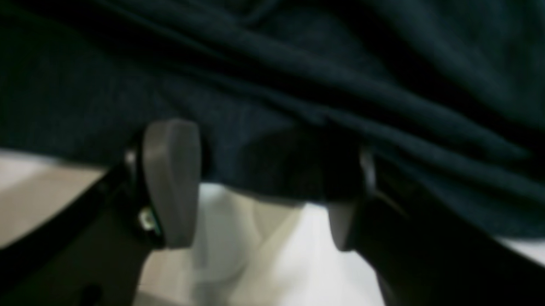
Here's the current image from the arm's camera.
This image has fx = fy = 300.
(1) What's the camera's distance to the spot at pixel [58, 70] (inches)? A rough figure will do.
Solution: It's roughly 4 in from the lens.
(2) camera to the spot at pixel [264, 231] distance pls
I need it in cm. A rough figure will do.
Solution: I'd estimate 12 cm.
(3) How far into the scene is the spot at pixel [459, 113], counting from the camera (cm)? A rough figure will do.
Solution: Estimated at 12 cm.
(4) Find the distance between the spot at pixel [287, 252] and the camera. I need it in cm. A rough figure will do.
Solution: It's roughly 13 cm from the lens.
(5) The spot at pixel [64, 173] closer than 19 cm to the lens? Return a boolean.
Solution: True
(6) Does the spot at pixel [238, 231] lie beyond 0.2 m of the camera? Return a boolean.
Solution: False
